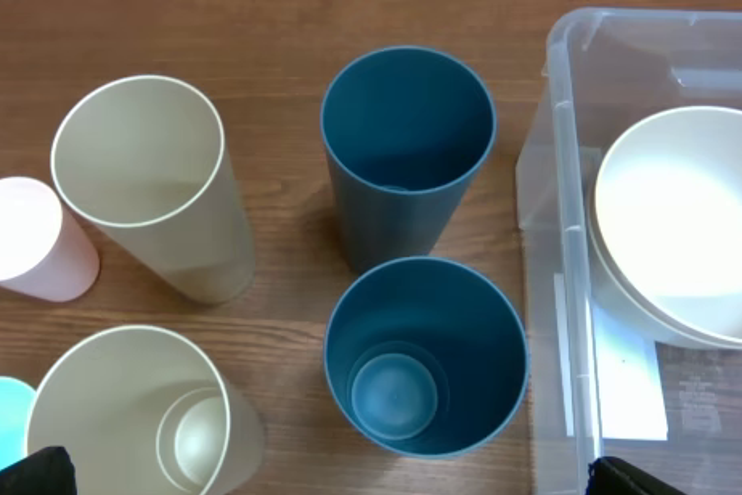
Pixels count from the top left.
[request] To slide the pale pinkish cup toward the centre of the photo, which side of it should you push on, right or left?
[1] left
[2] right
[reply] 1
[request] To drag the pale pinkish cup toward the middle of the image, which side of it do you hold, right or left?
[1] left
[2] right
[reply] 2
